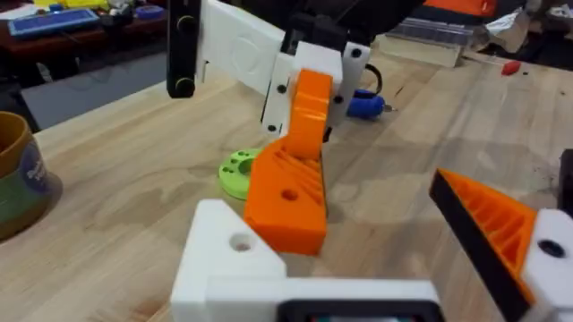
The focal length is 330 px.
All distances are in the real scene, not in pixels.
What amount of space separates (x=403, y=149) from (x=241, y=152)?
246 mm

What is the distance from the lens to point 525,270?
0.107m

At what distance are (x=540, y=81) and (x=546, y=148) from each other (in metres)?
0.286

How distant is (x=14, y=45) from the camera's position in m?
1.156

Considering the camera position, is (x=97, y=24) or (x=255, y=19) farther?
(x=97, y=24)

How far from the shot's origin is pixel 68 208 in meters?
0.397

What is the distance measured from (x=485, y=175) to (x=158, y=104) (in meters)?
0.553

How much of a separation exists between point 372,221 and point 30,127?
59.92 inches

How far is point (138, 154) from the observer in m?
0.485

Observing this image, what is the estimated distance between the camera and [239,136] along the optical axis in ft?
1.719

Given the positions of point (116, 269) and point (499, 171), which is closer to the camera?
point (116, 269)

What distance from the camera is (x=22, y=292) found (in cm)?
31.0

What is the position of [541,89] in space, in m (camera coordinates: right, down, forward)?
(0.529, -0.153, 0.669)

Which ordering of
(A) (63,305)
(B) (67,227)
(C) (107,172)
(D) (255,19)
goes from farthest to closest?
1. (C) (107,172)
2. (B) (67,227)
3. (A) (63,305)
4. (D) (255,19)

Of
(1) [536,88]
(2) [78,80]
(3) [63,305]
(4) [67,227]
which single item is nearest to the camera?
(3) [63,305]

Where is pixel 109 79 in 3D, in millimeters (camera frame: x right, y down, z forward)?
(-762, -372, 1425)

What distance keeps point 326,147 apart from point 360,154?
0.052m

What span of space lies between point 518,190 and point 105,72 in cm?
151.8

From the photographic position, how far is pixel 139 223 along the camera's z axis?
0.379 metres

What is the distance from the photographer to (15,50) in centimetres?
112.9

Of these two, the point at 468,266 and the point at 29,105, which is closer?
the point at 468,266

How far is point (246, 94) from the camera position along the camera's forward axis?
0.643 m

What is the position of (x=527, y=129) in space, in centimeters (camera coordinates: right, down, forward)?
(41.0, -5.9, 54.8)
